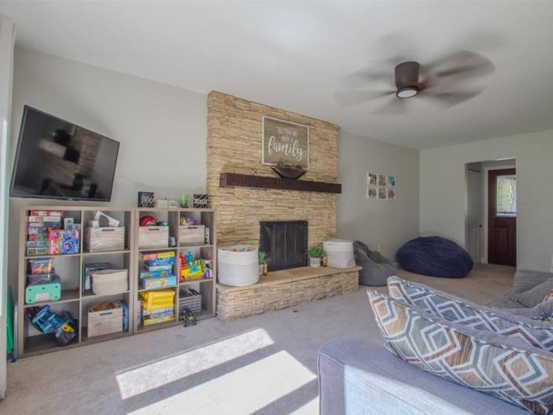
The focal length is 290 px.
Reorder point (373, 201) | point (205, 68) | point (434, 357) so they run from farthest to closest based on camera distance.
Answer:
point (373, 201) → point (205, 68) → point (434, 357)

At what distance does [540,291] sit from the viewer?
2136 millimetres

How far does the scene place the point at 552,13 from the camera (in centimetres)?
193

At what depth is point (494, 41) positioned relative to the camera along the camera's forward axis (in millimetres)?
2233

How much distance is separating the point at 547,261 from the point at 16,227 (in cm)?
706

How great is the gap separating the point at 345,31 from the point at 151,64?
1804 millimetres

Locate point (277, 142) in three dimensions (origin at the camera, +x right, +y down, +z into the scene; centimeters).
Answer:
(1, -88, 393)

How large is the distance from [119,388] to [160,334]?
786 mm

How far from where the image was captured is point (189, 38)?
2313 mm

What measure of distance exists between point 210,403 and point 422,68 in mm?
3134

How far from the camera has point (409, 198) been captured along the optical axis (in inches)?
242

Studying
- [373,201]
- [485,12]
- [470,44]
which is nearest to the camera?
[485,12]

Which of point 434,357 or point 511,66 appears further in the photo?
point 511,66

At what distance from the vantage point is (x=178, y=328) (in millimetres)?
2758

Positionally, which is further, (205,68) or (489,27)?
(205,68)

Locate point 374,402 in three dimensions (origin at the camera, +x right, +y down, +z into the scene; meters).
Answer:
(0.31, 0.61, 0.90)

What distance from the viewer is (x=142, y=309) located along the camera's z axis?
2782mm

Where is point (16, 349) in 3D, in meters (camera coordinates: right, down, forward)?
(-1.95, 1.06, 2.20)

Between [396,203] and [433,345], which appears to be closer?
[433,345]

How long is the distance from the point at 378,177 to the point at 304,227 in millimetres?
2219

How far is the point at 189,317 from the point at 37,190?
1.68 meters

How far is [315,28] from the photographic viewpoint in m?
2.14

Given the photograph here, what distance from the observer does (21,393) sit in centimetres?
182
